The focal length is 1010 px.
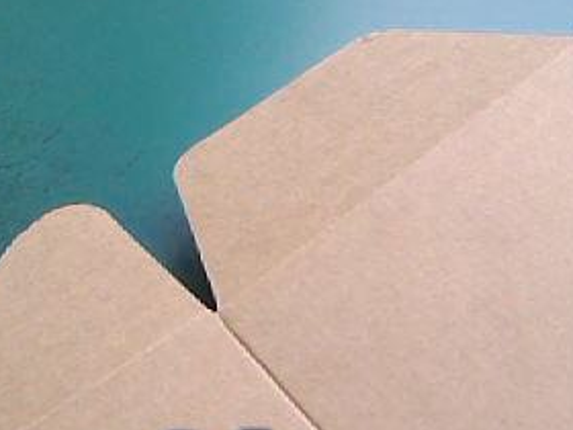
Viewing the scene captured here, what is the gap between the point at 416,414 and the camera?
12.26 inches

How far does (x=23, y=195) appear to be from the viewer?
446mm

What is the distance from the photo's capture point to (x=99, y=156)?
0.478 metres

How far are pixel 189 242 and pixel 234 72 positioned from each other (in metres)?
0.152

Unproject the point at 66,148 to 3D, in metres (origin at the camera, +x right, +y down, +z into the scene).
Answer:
(-0.106, -0.032, 0.482)

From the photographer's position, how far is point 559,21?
650 millimetres

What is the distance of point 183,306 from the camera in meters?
0.362

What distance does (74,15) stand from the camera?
1.961ft

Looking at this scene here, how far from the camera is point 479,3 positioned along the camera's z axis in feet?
2.173

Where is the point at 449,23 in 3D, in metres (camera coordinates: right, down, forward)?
(0.099, -0.117, 0.633)

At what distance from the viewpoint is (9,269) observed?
1.299 ft

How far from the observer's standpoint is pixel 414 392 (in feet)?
1.040

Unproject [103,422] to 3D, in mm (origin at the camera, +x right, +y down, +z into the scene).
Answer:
(-61, 69, 330)
